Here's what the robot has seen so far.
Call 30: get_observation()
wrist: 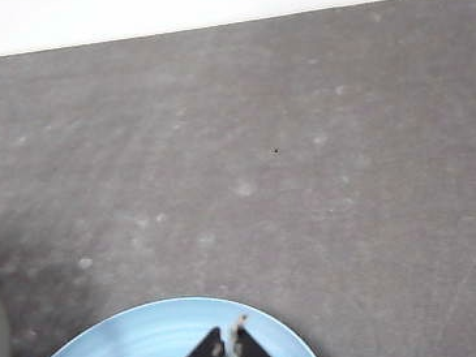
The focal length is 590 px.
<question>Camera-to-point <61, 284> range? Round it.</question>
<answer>18 inches, roughly.</answer>
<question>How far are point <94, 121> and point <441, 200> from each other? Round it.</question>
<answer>Best guess: 15 inches.</answer>
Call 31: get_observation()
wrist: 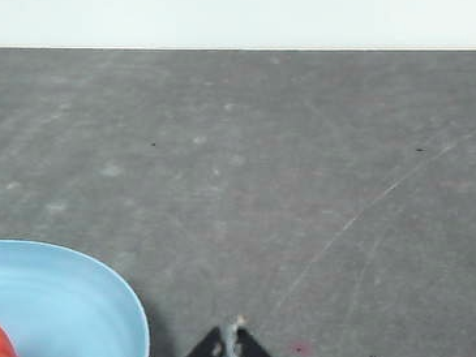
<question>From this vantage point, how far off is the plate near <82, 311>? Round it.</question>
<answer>Close to 12 inches.</answer>
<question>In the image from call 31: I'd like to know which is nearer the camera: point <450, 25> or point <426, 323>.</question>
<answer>Point <426, 323> is closer.</answer>
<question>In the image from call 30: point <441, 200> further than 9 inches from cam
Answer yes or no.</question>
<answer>Yes</answer>
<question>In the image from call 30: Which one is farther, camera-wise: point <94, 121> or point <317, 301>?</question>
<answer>The more distant is point <94, 121>.</answer>
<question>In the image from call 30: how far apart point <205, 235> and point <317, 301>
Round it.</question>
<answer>roughly 5 inches</answer>
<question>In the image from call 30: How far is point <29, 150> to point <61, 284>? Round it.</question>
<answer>Best guess: 9 inches.</answer>
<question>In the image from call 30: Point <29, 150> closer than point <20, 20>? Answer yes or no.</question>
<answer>Yes</answer>
